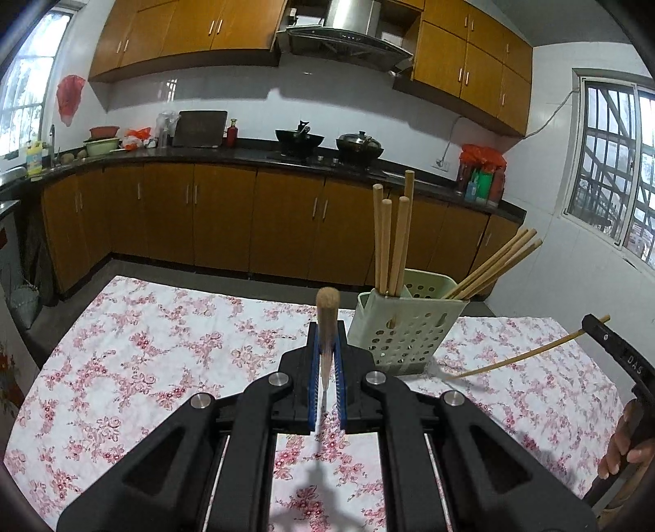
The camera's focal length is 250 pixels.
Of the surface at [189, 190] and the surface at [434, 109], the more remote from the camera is the surface at [434, 109].
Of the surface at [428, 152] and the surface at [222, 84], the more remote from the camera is the surface at [428, 152].
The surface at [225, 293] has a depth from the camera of 1.45 m.
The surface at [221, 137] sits 1.59 m from the camera.
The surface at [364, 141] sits 1.41 m from the camera.
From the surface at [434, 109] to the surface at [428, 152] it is 0.39 m.
